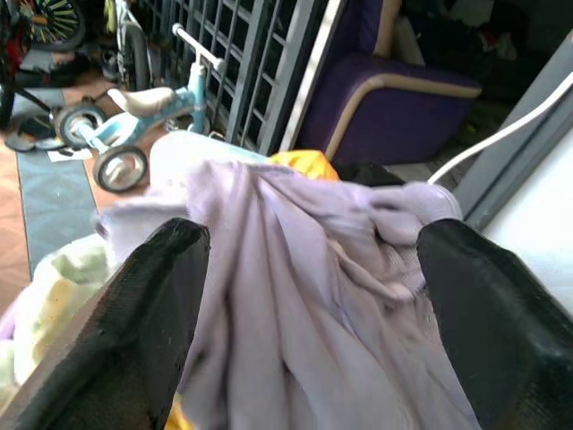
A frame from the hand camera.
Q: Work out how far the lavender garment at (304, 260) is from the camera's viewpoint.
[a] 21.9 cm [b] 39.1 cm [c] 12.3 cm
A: a
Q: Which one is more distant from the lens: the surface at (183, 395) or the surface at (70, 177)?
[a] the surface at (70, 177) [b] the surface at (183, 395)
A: a
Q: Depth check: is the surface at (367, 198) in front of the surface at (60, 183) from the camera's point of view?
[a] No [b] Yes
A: b
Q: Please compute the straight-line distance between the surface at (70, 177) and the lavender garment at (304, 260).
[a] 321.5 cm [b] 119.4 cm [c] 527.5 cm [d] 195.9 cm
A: b
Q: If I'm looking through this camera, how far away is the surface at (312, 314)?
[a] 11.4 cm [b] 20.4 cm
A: b
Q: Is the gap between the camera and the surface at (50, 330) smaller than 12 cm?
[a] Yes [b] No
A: b
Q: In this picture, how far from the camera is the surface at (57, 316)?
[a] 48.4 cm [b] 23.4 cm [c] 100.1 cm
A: b
